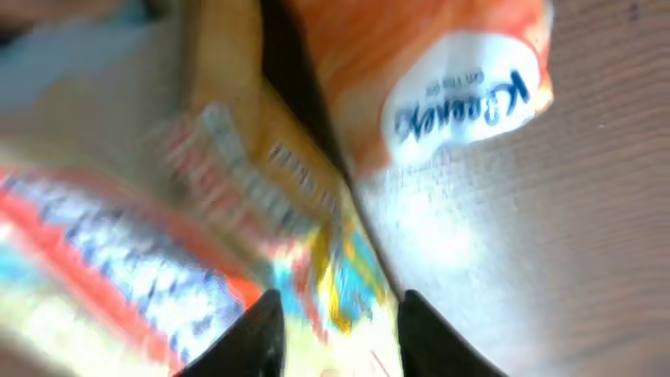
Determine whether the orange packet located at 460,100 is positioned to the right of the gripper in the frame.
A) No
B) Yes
B
